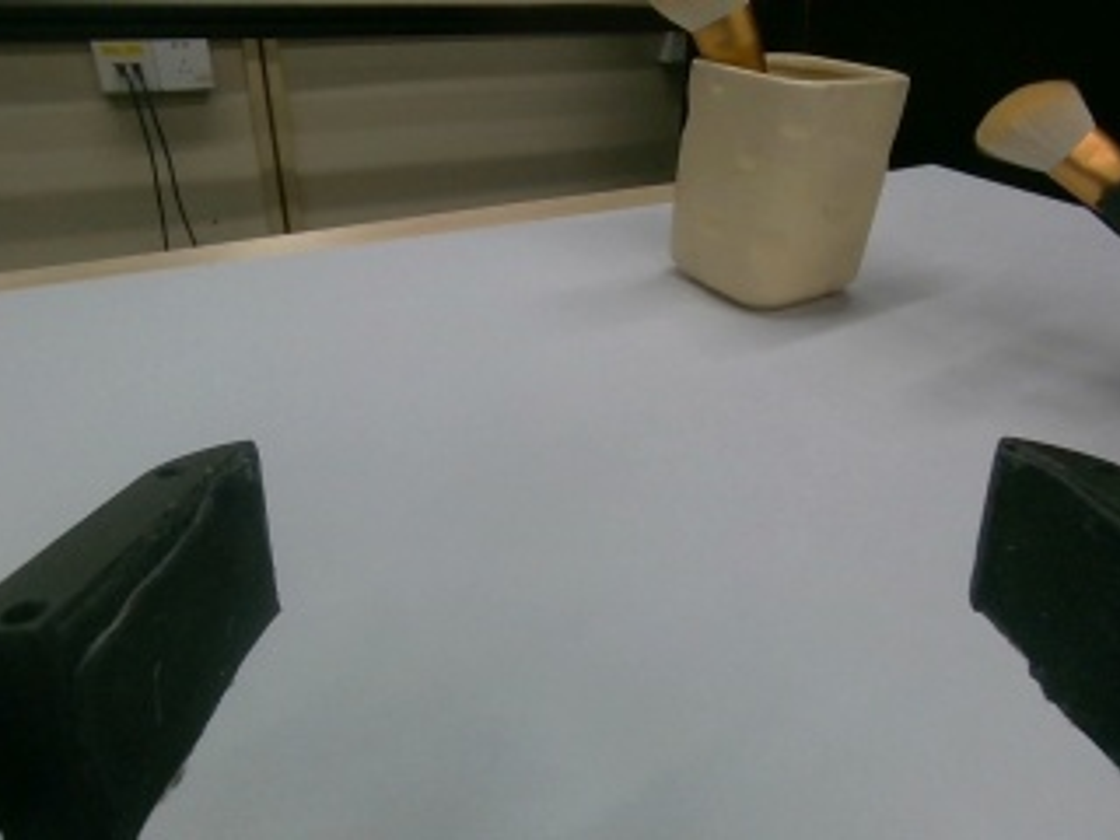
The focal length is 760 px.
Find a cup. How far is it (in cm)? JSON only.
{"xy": [789, 127], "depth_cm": 32.9}
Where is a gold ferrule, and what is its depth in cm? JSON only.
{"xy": [1093, 166], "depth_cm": 28.7}
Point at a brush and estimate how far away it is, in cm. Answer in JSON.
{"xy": [1037, 131], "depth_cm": 29.3}
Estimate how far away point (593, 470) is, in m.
0.264
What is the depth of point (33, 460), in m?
0.256
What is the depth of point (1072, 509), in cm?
7.6
